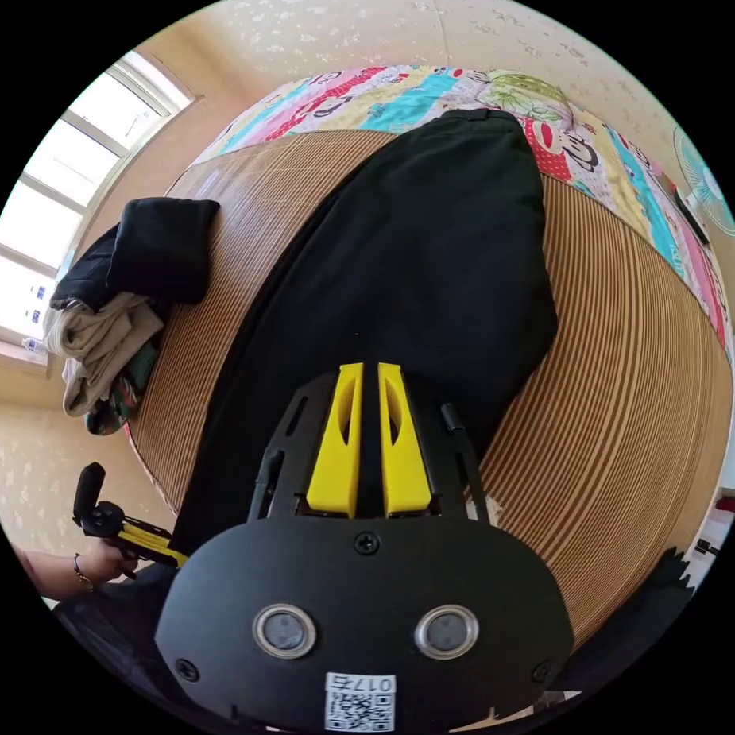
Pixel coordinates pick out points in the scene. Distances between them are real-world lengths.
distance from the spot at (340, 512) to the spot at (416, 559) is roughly 3 centimeters
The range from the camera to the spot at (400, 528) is 5 centimeters.
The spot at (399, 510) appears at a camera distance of 6 centimeters.
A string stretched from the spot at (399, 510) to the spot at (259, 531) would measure 4 centimeters.
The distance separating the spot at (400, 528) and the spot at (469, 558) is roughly 2 centimeters.
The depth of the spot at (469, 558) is 4 centimeters.
